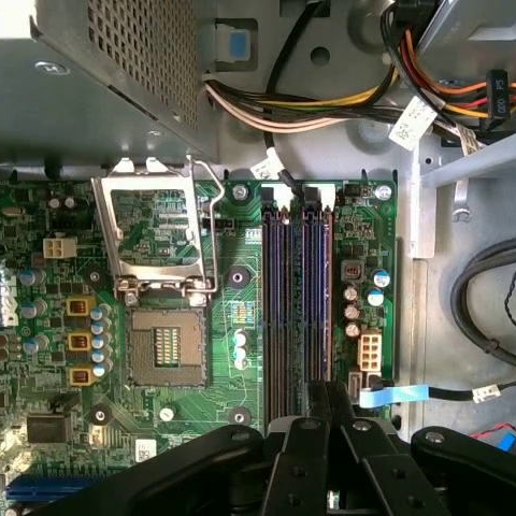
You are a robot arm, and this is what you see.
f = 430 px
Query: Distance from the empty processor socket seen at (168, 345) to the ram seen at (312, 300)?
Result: around 79 mm
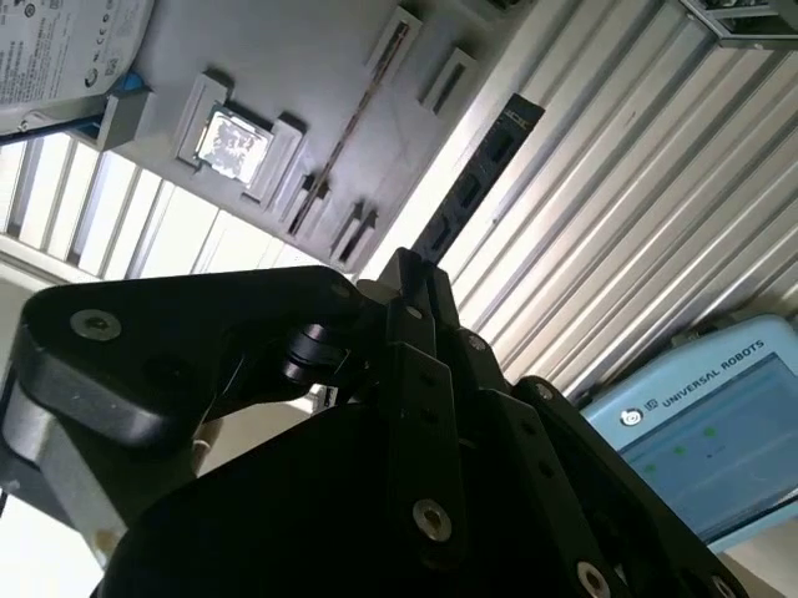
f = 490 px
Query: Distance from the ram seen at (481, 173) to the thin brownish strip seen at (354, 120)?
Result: around 175 mm
